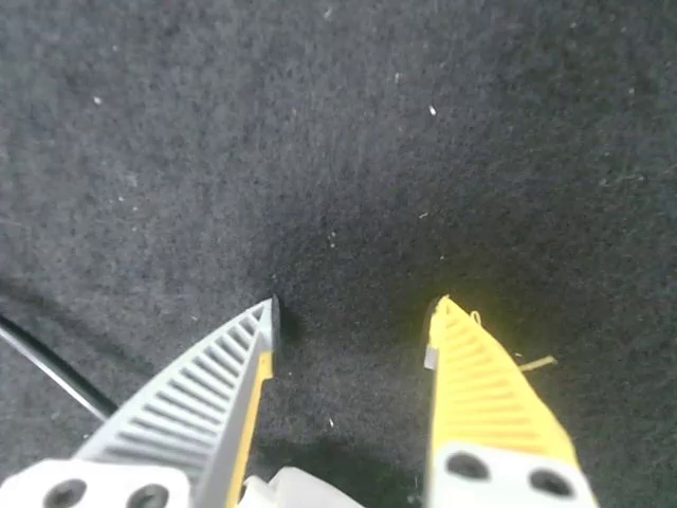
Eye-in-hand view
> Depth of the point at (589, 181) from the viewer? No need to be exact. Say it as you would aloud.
Four inches
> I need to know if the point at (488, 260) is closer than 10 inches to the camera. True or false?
True
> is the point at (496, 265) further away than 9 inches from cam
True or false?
False
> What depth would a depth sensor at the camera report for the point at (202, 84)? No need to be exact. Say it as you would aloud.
Four inches
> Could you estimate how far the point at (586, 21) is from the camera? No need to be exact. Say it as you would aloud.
Four inches
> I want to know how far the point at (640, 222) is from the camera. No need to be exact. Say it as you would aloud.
Five inches
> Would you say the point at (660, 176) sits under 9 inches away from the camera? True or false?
True
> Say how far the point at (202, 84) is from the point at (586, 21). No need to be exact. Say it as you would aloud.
Three inches
